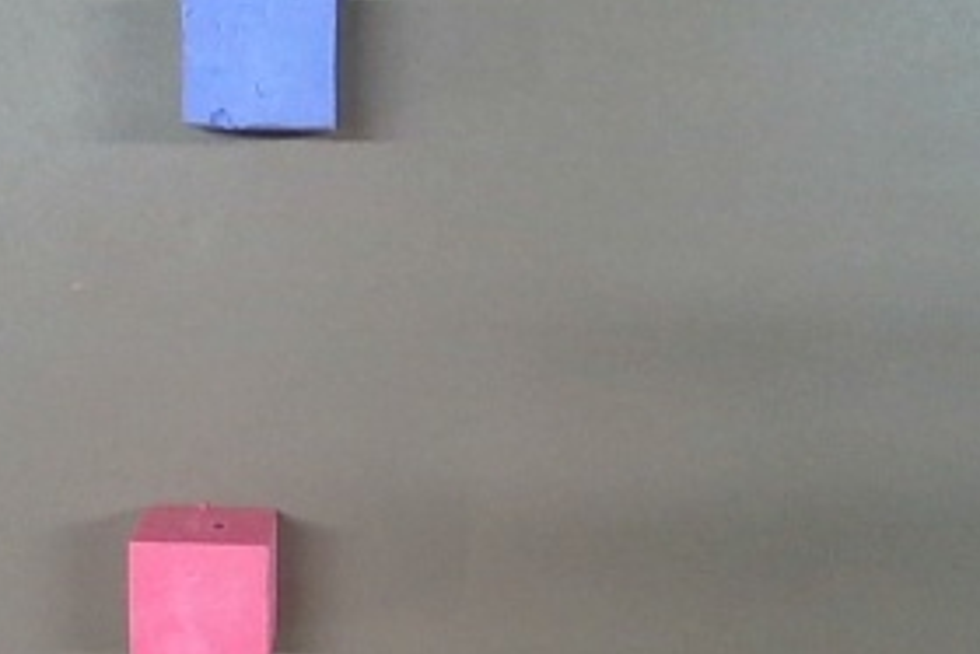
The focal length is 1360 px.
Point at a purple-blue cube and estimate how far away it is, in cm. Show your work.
Position in the image: (253, 26)
Edge pixels: (183, 52), (334, 52)
Span in pixels = 334 - 183 = 151 px
Physical span ≈ 5.9 cm
Distance = focal length · physical span / span in pixels = 1360 · 5.9 / 151 = 53.1 cm
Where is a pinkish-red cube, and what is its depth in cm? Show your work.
Position in the image: (204, 564)
Edge pixels: (129, 588), (273, 593)
Span in pixels = √((273 - 129)² + (593 - 588)²) = 144 px
Physical span ≈ 6.1 cm
Distance = focal length · physical span / span in pixels = 1360 · 6.1 / 144 = 57.6 cm
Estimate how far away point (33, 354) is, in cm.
61.5
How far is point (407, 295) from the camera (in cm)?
60.5
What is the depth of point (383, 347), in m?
0.61
